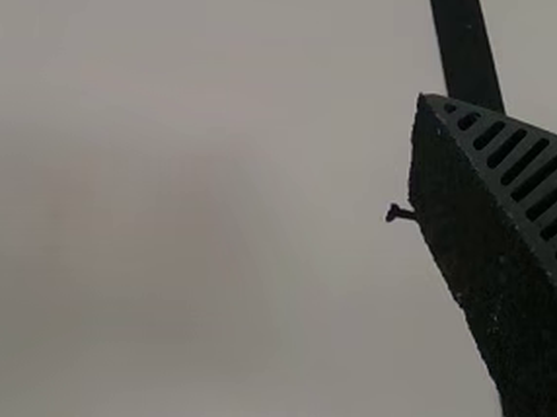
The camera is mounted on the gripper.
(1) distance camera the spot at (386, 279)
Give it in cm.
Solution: 30.6 centimeters
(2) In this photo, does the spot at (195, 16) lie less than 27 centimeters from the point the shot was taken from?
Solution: nope
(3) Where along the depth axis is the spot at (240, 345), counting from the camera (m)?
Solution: 0.288 meters
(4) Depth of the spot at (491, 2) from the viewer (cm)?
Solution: 39.0 centimeters
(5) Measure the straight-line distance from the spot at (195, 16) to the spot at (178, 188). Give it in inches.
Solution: 3.9 inches
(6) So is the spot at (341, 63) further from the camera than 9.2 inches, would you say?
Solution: yep
